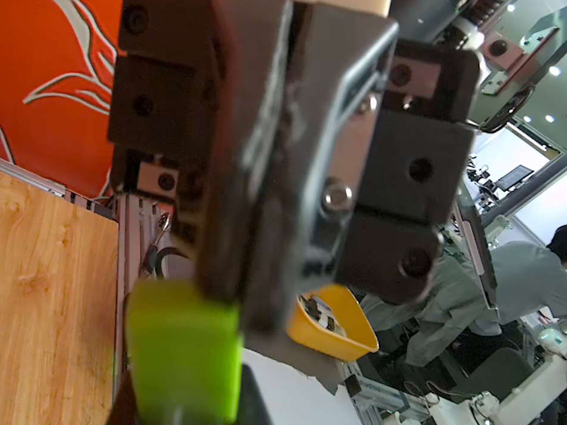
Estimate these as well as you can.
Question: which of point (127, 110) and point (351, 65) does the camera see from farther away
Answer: Point (127, 110).

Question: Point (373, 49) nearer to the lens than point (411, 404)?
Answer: Yes.

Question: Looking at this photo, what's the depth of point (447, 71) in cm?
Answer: About 12.1 cm.

